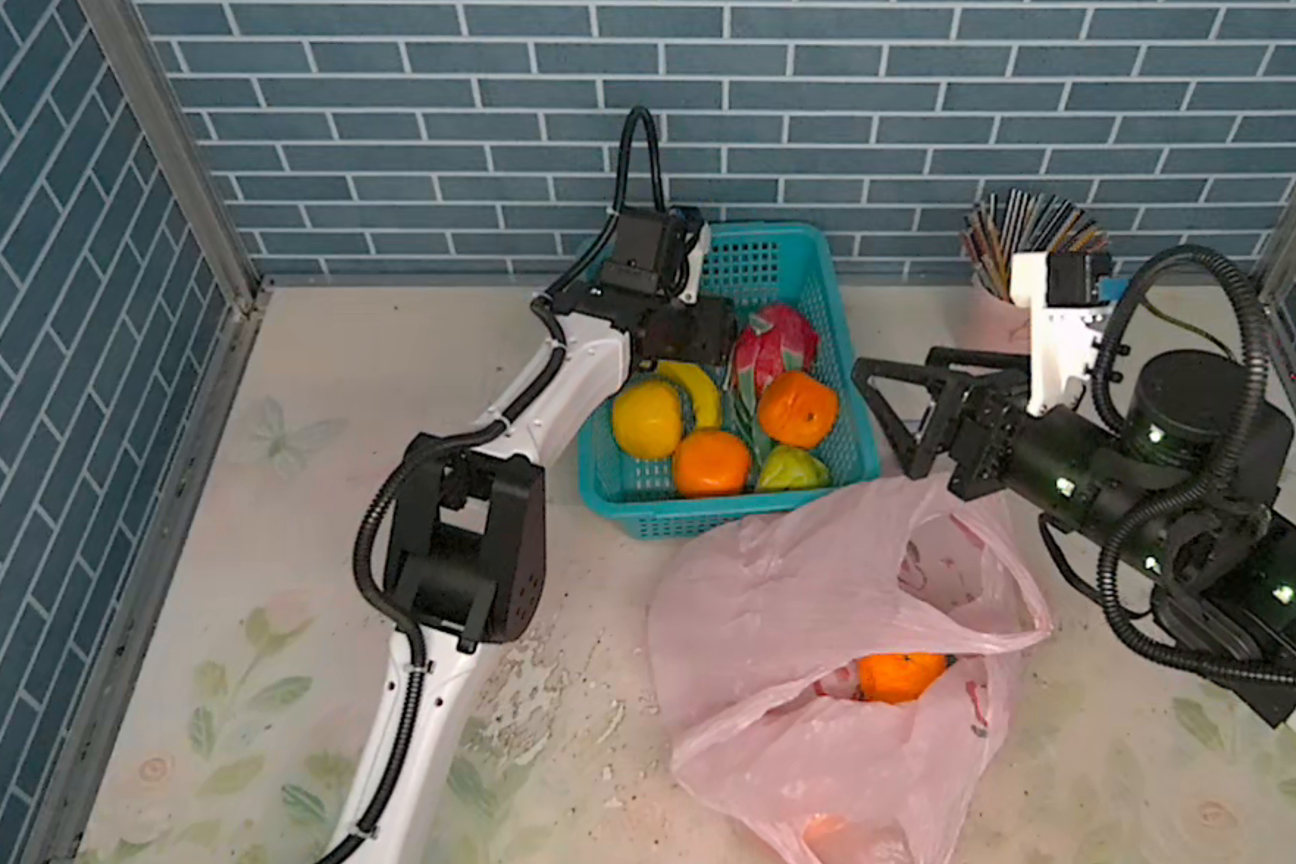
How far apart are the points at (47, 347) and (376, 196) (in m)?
0.38
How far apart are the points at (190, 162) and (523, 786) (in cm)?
70.9
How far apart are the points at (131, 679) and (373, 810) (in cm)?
40.0
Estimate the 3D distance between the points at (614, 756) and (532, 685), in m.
0.10
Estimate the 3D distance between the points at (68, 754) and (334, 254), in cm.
57.7
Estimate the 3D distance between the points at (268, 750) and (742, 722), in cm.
41.0
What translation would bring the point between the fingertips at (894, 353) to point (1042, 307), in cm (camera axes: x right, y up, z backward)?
6.8, 2.3, 8.1
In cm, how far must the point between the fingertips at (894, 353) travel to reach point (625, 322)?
25.1
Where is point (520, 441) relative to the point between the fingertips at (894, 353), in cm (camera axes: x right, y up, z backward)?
-24.2, -5.8, -4.7
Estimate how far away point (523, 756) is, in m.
0.89
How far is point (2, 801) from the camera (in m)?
0.86
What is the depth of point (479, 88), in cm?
107.7
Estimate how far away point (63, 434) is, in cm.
93.7
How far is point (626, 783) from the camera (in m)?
0.88
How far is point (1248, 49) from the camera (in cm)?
104.8
